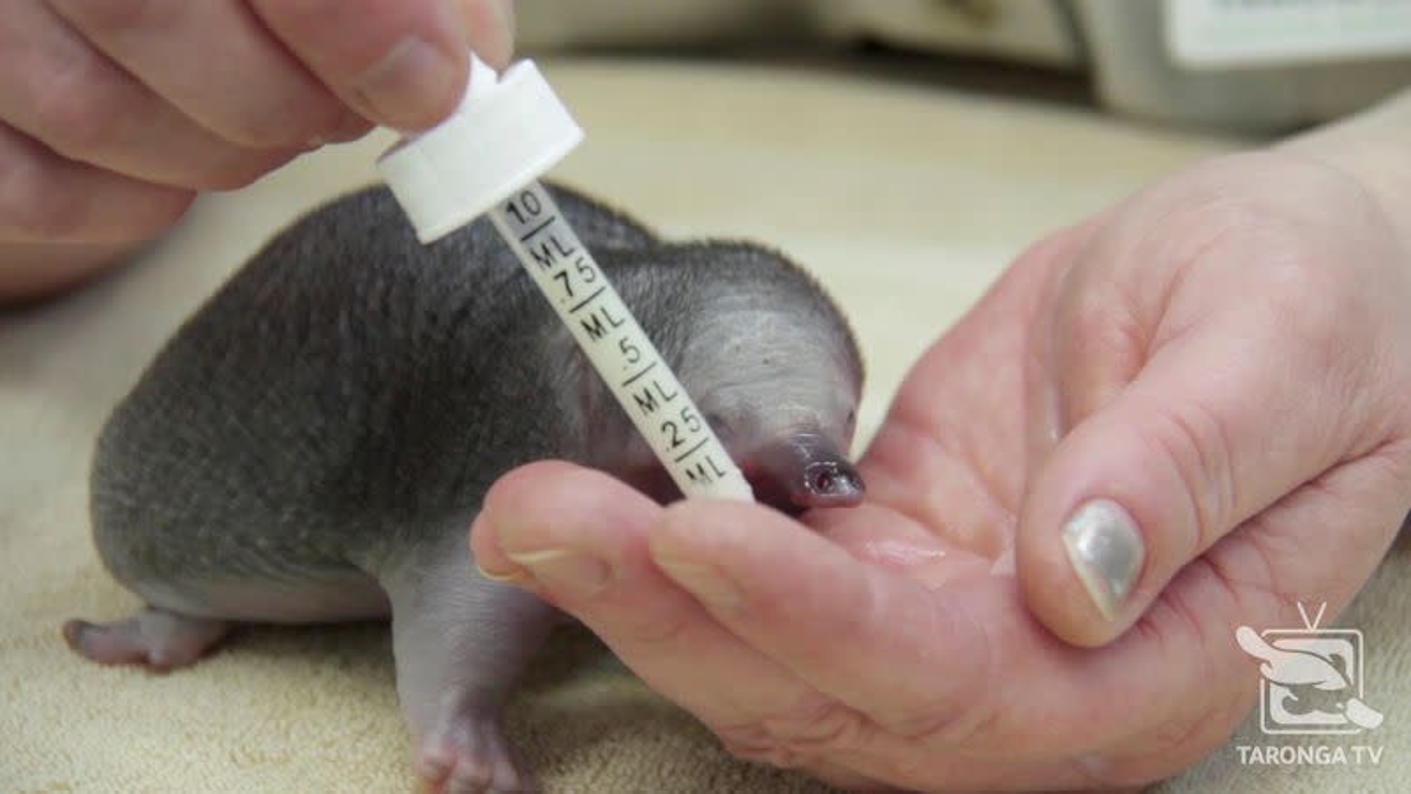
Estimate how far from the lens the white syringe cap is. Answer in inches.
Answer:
about 12.3 inches
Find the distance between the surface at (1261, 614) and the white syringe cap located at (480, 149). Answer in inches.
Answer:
about 4.7 inches
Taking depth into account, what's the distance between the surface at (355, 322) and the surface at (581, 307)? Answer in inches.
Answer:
about 2.8 inches
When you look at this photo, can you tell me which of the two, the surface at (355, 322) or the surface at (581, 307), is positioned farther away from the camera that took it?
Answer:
the surface at (355, 322)
